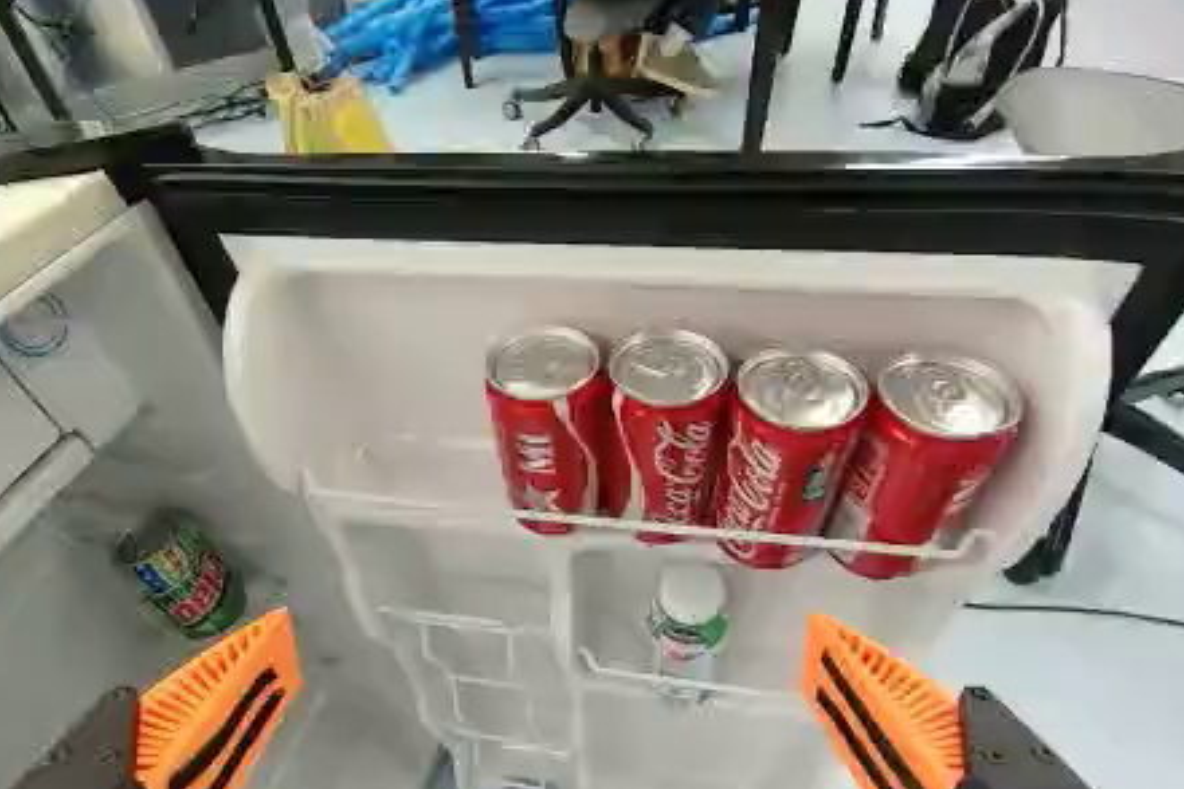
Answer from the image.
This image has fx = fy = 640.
Q: depth of the dark can seen at [943, 422]
A: 10.0 inches.
Q: Could you tell me how long the dark can seen at [943, 422] is in the real world?
A: 3.3 inches.
Q: Camera distance of the small bottle seen at [688, 613]?
A: 15.8 inches.
